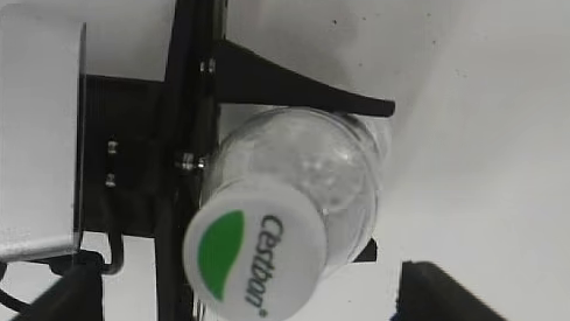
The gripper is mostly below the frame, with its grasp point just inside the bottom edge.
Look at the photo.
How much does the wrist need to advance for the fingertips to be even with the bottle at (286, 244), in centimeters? 0.6 centimeters.
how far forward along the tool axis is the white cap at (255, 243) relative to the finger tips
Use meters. 0.006 meters.
